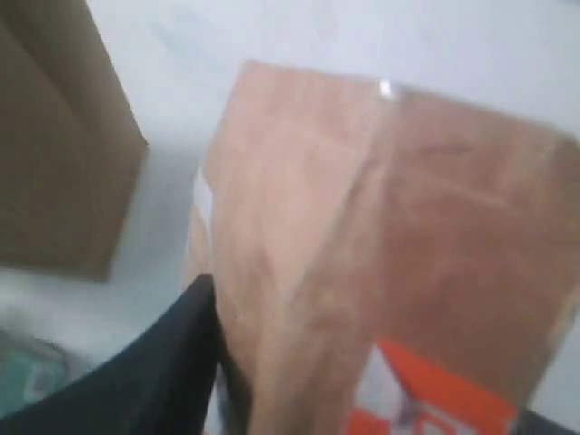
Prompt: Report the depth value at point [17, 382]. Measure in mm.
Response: 292

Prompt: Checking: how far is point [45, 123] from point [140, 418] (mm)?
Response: 246

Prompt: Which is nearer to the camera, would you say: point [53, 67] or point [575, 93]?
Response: point [53, 67]

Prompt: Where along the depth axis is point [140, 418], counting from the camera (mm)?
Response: 59

